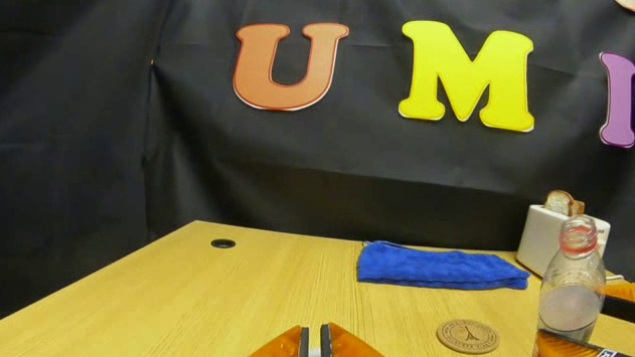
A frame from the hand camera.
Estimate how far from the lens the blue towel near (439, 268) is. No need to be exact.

Measured from the camera, the blue towel near (439, 268) is 21 inches away.

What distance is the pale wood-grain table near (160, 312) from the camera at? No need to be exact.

The camera sees the pale wood-grain table near (160, 312) at a depth of 13 inches.

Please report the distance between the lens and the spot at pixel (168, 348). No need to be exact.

The spot at pixel (168, 348) has a depth from the camera of 10 inches.

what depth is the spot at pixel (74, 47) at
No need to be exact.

The image puts the spot at pixel (74, 47) at a depth of 21 inches.

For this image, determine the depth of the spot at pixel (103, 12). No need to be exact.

The image puts the spot at pixel (103, 12) at a depth of 23 inches.

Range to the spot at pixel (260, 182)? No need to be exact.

The scene depth at the spot at pixel (260, 182) is 30 inches.

